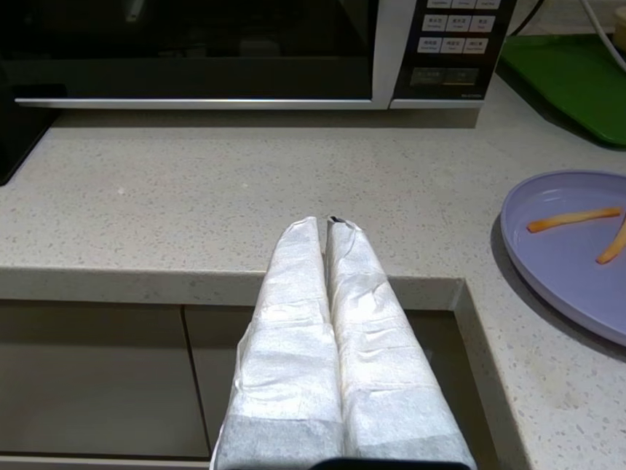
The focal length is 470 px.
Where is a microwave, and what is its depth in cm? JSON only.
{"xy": [97, 52], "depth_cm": 44.3}
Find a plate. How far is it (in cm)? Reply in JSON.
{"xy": [586, 288], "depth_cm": 34.0}
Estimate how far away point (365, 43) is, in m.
0.437
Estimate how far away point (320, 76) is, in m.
0.460
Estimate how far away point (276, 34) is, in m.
0.433
